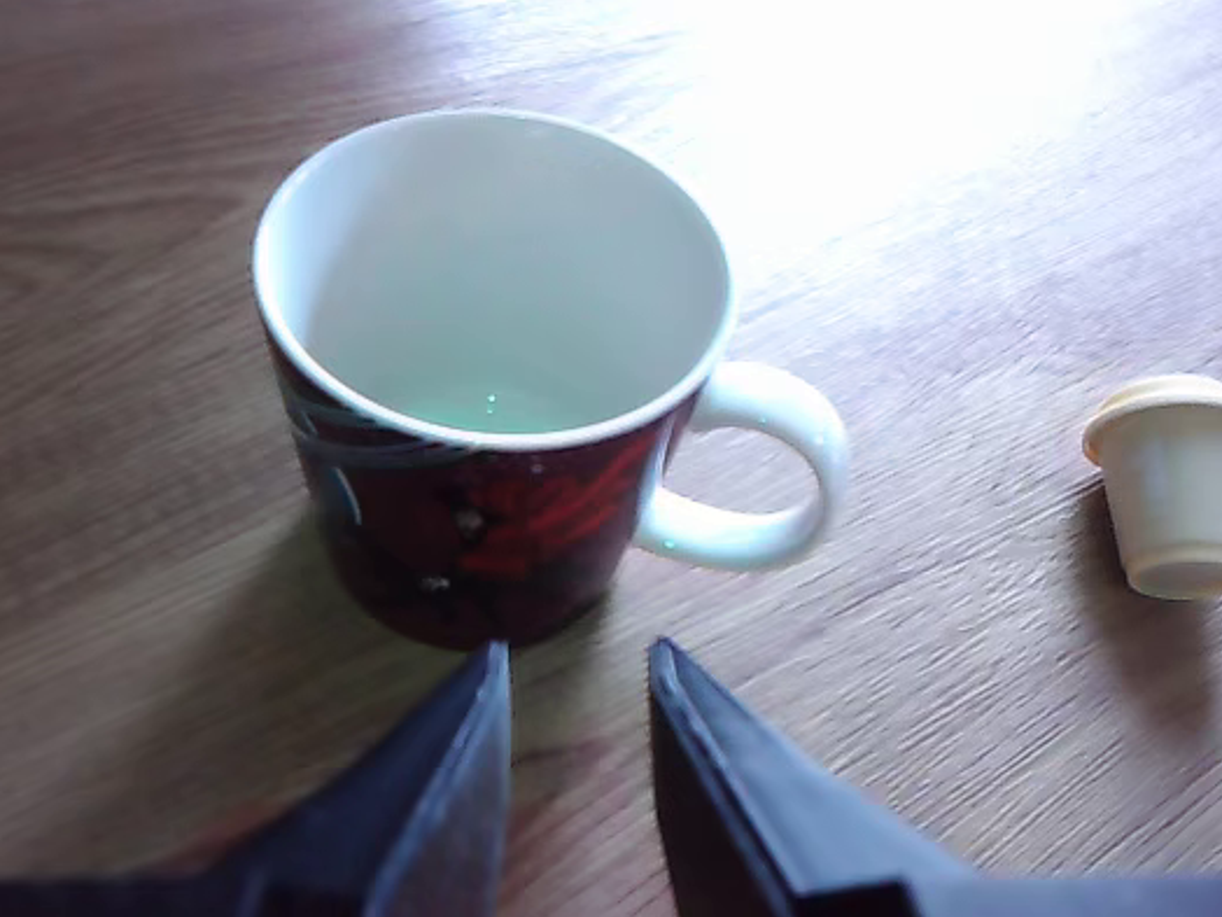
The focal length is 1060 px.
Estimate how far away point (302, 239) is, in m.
0.188
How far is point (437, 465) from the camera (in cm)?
16.0
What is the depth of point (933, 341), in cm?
29.0
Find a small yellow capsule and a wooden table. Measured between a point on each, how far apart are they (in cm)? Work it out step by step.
Small yellow capsule: at (1178, 486), depth: about 23.4 cm
Wooden table: at (33, 337), depth: about 26.3 cm
Gap across the image: about 26.7 cm
Depth gap = 26.3 - 23.4 = 2.9 cm
Total distance = sqrt(gap across the image^2 + depth gap^2) = sqrt(26.7^2 + 2.9^2) = 26.9 cm
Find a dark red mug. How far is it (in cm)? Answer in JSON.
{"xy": [493, 376], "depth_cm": 25.0}
